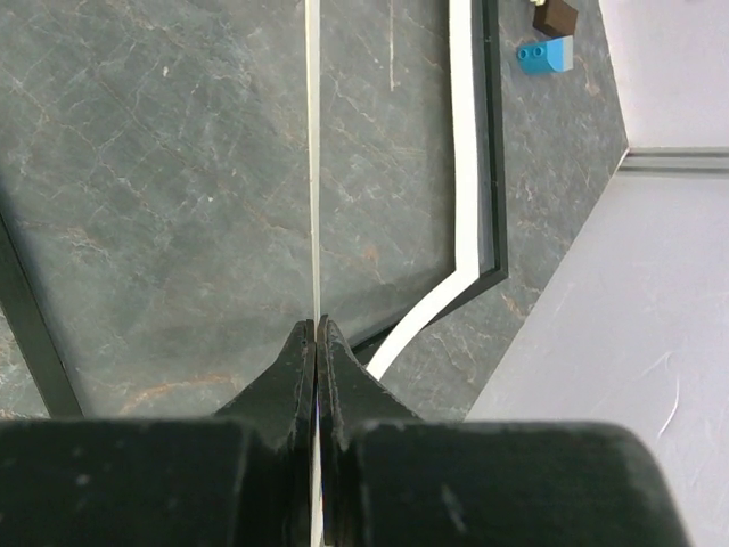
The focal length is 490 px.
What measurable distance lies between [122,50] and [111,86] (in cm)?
2.1

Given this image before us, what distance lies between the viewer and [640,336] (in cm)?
58.1

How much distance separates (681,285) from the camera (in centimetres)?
60.1

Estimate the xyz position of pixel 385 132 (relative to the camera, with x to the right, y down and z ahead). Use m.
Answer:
(0.016, -0.115, 0.405)

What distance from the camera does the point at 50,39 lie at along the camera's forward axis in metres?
0.24

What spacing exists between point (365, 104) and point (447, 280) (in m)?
0.18

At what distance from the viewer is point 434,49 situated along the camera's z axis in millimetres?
425

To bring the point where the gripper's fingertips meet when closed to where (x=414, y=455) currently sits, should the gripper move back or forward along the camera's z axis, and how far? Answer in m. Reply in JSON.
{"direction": "back", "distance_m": 0.116}

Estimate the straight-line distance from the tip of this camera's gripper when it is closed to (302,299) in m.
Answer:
0.23

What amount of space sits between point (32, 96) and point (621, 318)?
61.7cm

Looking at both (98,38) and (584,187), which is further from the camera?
(584,187)

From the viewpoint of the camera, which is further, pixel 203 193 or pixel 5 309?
pixel 203 193

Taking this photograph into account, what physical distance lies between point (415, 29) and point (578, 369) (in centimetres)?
41.4

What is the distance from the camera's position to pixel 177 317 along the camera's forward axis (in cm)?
31.1

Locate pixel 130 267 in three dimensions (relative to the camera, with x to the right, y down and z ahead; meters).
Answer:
(-0.141, -0.004, 0.285)

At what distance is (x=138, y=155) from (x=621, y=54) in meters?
0.62

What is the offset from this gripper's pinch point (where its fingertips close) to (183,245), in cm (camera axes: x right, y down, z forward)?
(-10.1, -3.5, 15.7)

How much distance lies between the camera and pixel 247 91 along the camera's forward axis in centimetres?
31.7

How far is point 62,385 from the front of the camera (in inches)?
10.39

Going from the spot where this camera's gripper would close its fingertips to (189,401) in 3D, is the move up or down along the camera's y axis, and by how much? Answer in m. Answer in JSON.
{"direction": "down", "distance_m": 0.071}

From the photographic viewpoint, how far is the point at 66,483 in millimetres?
30

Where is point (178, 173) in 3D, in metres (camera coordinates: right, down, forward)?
(-0.115, -0.062, 0.295)

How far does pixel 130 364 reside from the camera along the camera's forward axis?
29.5 centimetres

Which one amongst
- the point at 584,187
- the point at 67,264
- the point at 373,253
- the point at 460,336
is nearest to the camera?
the point at 67,264

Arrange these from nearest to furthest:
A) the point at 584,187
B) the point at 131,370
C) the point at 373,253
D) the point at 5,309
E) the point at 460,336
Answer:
the point at 5,309, the point at 131,370, the point at 373,253, the point at 460,336, the point at 584,187

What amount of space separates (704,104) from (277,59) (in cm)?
58.0

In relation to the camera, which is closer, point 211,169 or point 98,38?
point 98,38
